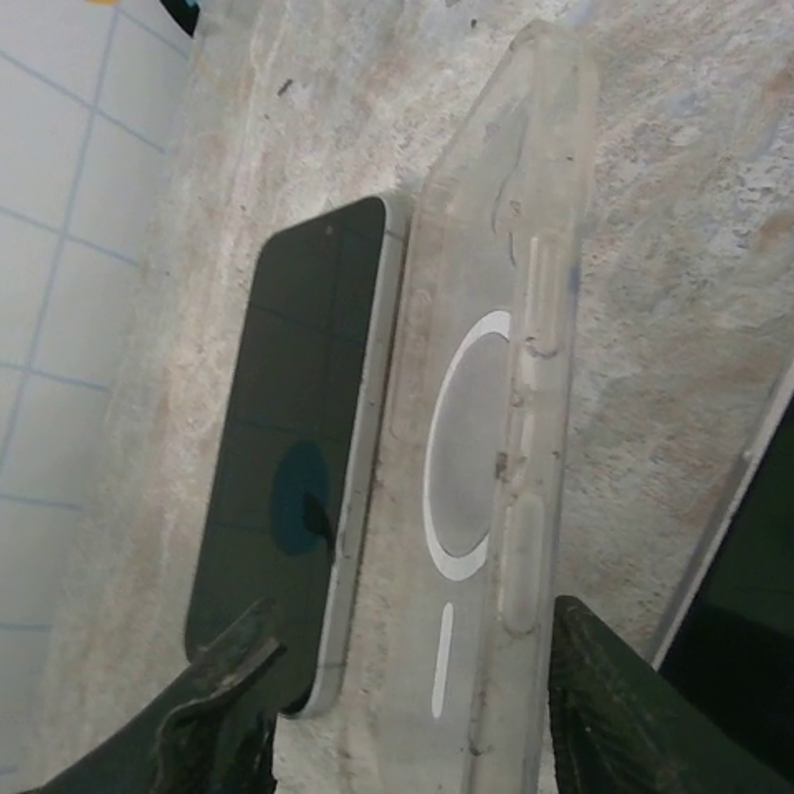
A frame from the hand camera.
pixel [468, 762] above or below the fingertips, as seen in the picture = below
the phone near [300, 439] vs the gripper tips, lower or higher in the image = higher
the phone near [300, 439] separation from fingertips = 10.2 cm
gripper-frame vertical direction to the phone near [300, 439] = down
